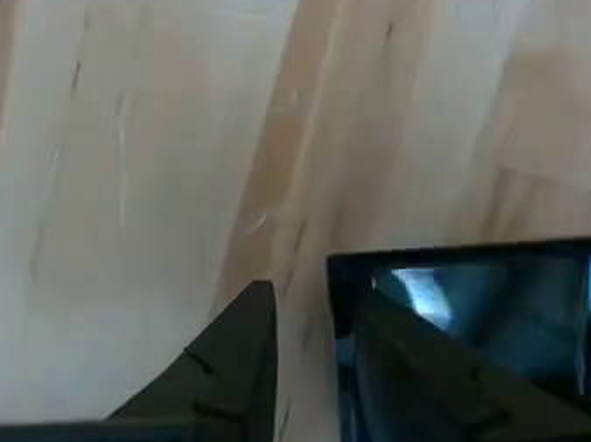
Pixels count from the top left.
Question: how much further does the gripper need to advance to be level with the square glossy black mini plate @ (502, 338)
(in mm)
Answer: 11 mm

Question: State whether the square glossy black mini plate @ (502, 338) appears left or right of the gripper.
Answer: Right

